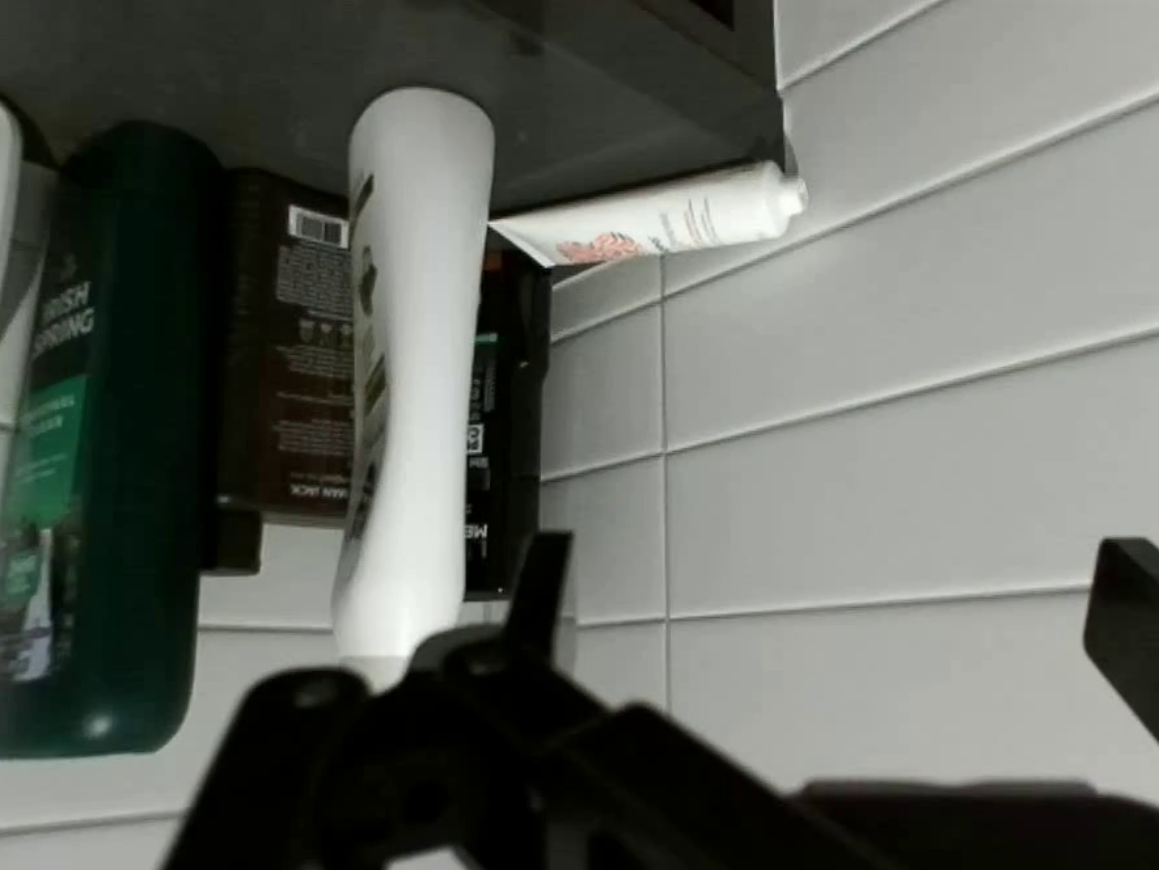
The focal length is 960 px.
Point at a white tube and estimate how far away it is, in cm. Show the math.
Location: (658, 215)
Edges: (644, 187), (657, 253)
Apparent span = √((657 - 644)² + (253 - 187)²) = 67 px
Actual span ≈ 2.6 cm
Distance from the camera = focal length × actual span / apparent span = 960 × 2.6 / 67 = 37.3 cm
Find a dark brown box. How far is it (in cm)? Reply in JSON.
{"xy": [291, 340], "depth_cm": 38.4}
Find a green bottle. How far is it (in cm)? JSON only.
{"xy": [100, 444], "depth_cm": 32.1}
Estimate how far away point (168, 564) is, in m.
0.324
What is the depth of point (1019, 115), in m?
0.341
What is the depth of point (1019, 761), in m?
0.307
